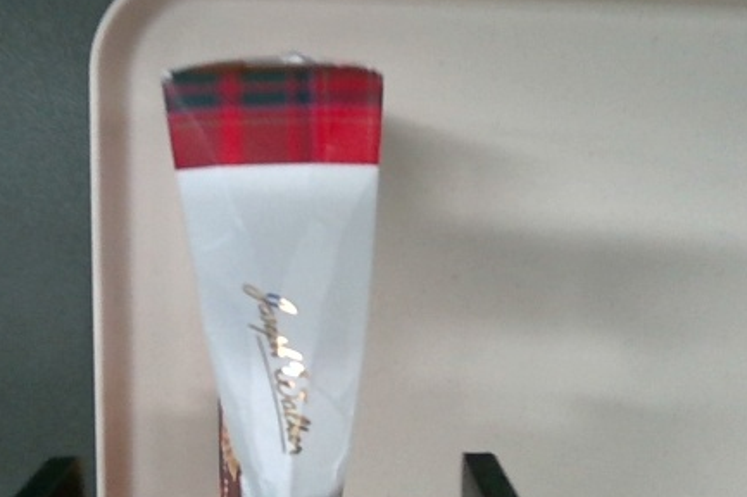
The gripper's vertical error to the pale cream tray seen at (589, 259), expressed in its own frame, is 3.8 cm up.
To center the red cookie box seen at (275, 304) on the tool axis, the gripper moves 0.5 cm right and 5.0 cm up.
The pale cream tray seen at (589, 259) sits 13.0 cm from the gripper's fingertips.
